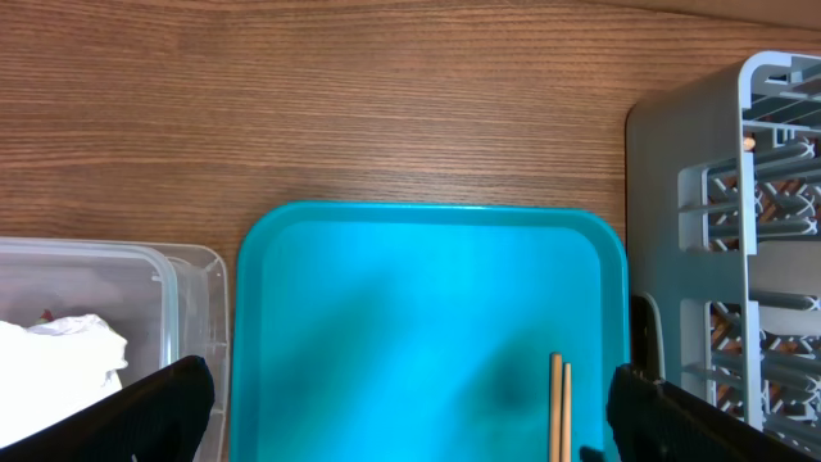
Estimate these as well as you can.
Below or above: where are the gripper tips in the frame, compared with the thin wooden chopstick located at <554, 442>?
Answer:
above
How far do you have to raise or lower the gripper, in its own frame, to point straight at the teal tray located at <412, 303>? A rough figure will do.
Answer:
0.12m down
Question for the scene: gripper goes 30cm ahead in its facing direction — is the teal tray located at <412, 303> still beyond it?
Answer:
no
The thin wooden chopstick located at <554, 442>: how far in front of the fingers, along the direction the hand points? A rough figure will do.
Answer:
approximately 0.15m
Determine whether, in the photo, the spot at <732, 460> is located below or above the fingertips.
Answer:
below
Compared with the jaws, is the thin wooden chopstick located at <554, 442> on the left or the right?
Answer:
right
